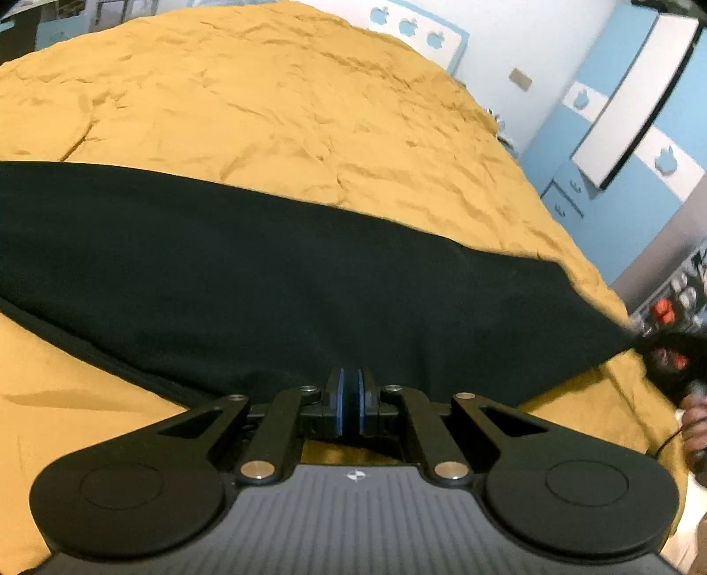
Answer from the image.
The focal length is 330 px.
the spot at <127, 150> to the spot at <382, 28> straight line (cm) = 172
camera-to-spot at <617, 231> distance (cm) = 121
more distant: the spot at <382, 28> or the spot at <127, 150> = spot at <382, 28>
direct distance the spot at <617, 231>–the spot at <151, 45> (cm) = 195
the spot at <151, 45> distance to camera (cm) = 54
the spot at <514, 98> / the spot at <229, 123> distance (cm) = 205
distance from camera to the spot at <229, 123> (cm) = 39
